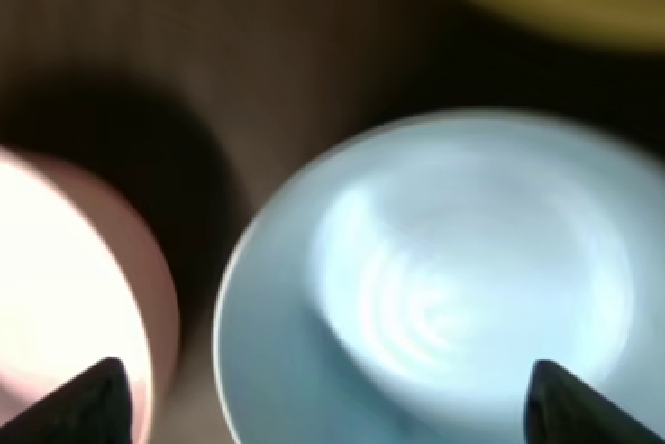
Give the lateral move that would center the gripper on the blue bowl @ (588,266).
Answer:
Right by 0.079 metres.
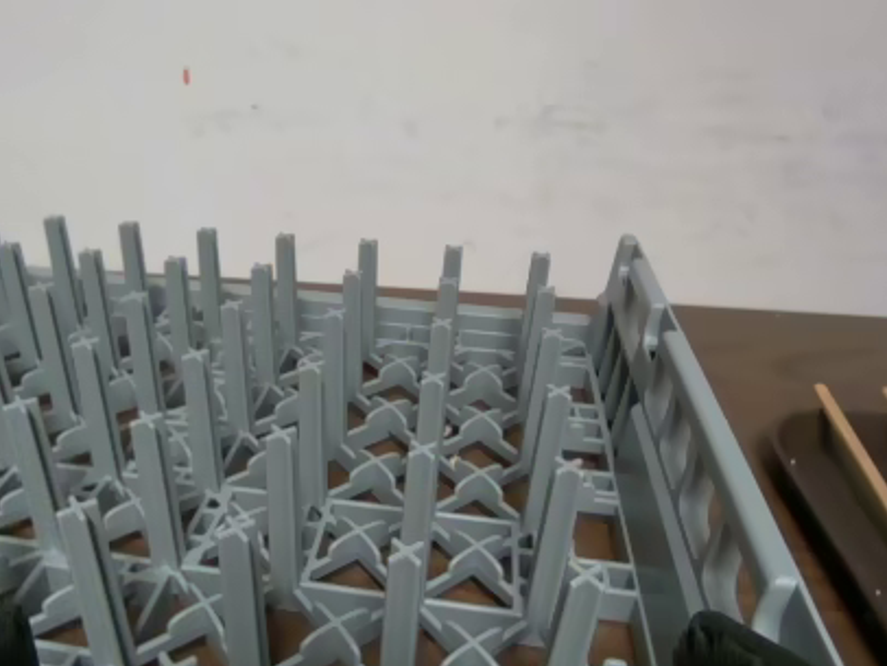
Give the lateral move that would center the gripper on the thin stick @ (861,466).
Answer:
Right by 0.270 metres.
